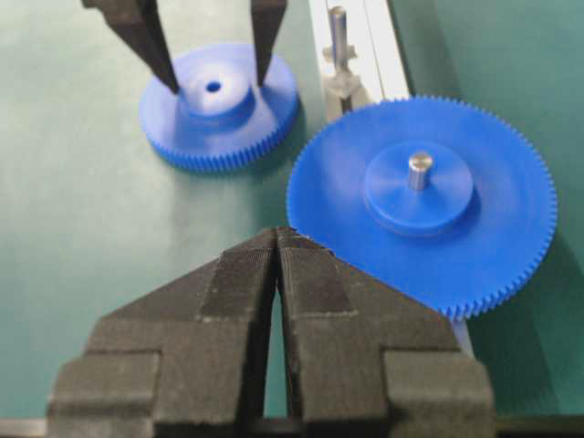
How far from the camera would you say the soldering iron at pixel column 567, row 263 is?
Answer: not in view
Report the point-to-point distance between the spot at column 84, row 384 and the spot at column 460, row 71.
Answer: about 424 mm
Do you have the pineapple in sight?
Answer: no
